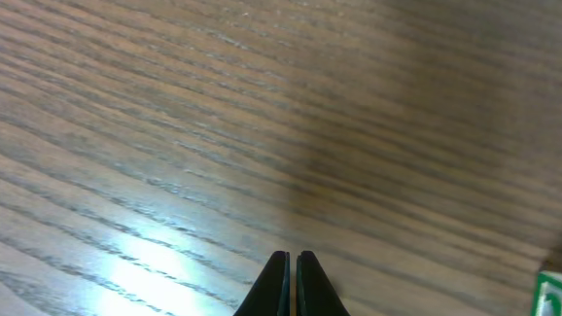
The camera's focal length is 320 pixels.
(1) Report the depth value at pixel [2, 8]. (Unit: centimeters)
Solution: 13.1
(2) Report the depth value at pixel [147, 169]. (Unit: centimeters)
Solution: 13.2
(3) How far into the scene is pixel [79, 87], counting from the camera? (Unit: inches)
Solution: 5.2
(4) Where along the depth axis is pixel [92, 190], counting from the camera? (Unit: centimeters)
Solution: 13.2
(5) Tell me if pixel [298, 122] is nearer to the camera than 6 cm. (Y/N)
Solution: N
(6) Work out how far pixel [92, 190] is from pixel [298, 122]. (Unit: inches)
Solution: 3.5
